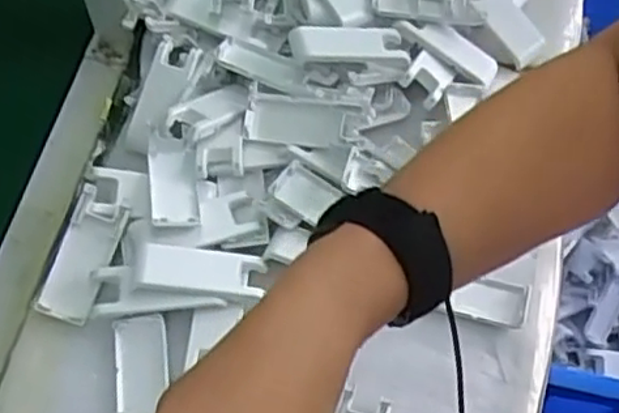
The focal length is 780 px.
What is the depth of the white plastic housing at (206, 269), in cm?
61.0
